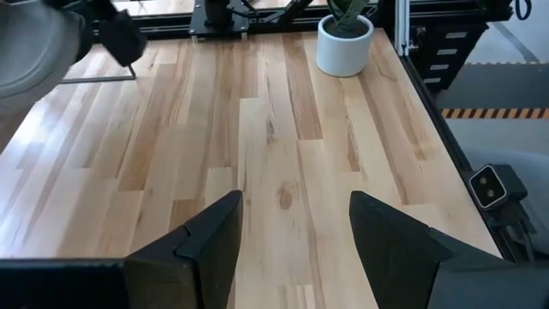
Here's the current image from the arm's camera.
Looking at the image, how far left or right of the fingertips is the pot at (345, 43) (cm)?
right: 10.4 centimeters
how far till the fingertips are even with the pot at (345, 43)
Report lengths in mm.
~404 millimeters
